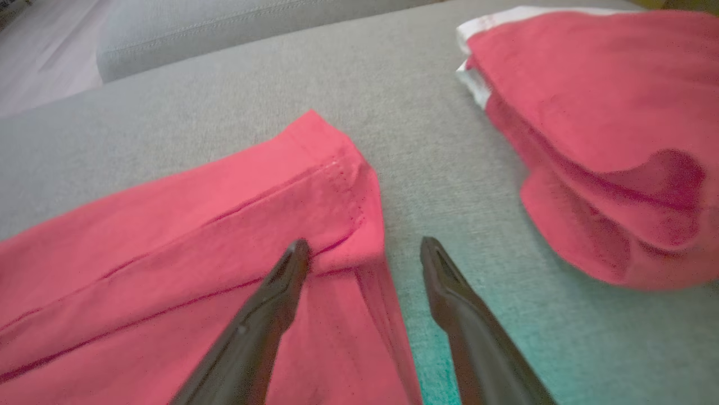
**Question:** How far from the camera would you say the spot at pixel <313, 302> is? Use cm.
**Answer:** about 10 cm

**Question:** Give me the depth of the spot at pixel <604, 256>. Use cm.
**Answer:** about 9 cm

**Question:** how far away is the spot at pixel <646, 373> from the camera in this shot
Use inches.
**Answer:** about 4 in

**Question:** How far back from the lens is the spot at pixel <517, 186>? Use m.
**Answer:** about 0.13 m

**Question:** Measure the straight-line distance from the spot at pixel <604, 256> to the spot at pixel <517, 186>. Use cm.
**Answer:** about 5 cm

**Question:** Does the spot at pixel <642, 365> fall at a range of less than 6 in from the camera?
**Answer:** yes

